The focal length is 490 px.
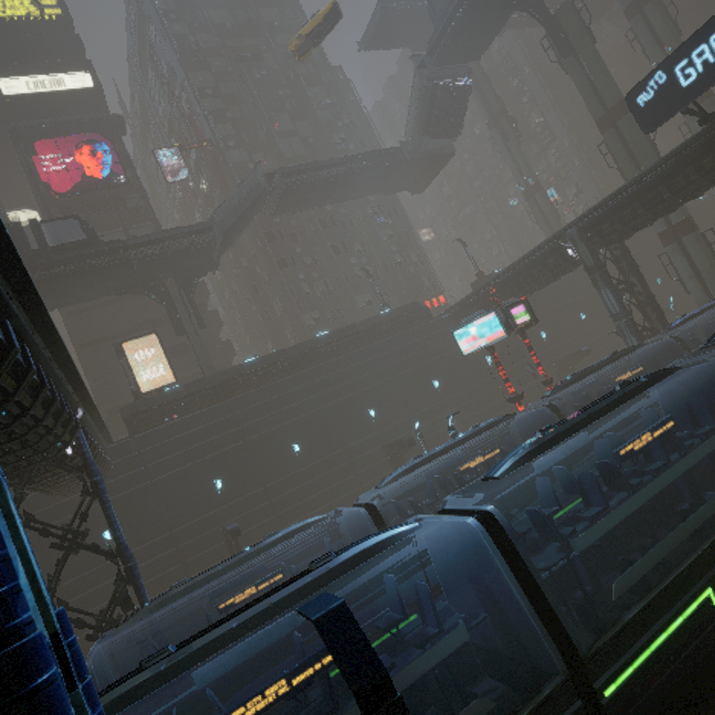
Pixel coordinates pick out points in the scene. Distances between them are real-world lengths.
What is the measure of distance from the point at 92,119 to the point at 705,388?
5073cm

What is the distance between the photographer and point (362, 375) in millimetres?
35582

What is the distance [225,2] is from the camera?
182ft

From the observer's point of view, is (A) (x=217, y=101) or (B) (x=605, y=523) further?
(A) (x=217, y=101)

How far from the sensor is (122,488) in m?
27.3

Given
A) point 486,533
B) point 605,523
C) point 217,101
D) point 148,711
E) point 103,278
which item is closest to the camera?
point 486,533

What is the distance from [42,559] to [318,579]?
24.9 meters

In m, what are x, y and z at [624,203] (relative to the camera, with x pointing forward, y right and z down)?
(25.67, 13.37, -7.67)

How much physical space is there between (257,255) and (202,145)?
38.9ft

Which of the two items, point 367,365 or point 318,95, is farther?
point 318,95

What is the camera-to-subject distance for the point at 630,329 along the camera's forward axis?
1105 inches

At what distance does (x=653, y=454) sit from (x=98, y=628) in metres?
16.1

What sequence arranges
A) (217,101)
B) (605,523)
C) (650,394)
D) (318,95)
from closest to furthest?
(605,523), (650,394), (217,101), (318,95)

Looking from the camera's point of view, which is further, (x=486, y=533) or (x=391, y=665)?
(x=486, y=533)

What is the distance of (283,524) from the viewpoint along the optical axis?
30.1 m

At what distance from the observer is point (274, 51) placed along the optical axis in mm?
56176

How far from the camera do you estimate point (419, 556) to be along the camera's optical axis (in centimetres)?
1637

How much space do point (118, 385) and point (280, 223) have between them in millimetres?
21417

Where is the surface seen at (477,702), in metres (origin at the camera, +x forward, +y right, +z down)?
(7.11, 1.76, 5.12)

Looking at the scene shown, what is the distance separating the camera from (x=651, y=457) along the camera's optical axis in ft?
35.4

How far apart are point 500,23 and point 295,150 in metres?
22.2

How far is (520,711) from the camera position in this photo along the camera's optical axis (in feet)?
23.5

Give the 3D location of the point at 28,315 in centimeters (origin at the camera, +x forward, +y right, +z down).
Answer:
(1014, -703, -87)
